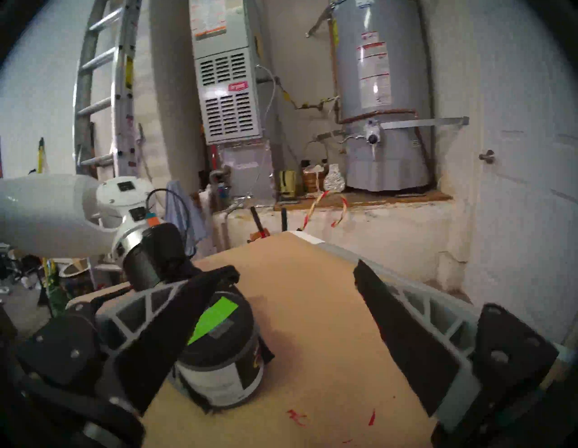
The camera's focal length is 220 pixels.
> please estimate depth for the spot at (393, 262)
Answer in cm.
139.3 centimetres.
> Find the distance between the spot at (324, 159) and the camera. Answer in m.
1.745 metres.
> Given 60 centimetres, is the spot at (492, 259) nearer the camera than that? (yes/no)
No.
